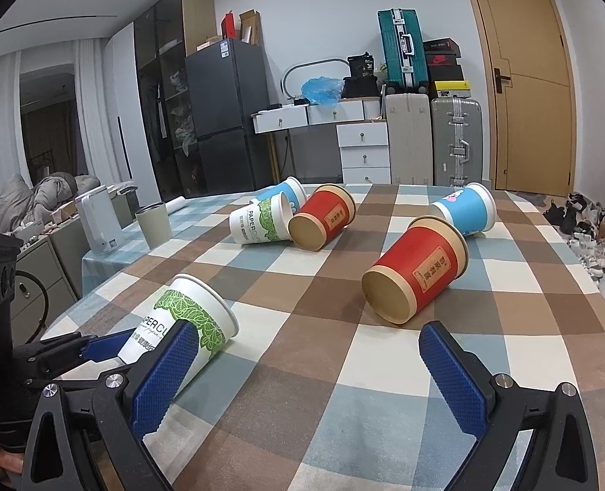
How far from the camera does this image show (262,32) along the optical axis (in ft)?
6.702

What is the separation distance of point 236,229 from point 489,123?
8.097 feet

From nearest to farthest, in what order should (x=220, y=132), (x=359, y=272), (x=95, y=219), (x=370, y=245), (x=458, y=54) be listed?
(x=359, y=272) < (x=370, y=245) < (x=95, y=219) < (x=458, y=54) < (x=220, y=132)

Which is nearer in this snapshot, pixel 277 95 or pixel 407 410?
pixel 407 410

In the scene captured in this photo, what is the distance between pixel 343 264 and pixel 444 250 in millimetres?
141

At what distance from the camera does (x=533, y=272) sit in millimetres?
236

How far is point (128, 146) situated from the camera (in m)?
2.650

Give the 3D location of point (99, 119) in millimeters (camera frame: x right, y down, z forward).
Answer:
(-2576, -1607, 2376)

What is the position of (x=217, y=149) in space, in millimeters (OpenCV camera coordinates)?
(-773, -870, 2226)

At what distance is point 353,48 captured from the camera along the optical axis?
185.4cm

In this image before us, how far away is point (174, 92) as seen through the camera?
87.08 inches

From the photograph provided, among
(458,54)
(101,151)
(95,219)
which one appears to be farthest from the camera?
(101,151)

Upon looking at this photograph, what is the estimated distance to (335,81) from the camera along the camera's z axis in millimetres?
1811

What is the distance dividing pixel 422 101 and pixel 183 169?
7.935 ft

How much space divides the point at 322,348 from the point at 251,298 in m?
0.112

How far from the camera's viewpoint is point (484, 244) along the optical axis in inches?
12.53

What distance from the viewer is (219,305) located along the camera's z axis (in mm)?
193

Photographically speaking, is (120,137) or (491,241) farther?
(120,137)

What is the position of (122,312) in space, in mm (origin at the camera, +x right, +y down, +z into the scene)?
(-243, 89, 294)

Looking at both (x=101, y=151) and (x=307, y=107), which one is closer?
(x=307, y=107)

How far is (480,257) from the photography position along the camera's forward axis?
29.0 centimetres

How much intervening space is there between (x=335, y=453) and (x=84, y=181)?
2.354 metres

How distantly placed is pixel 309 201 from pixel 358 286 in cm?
15.6
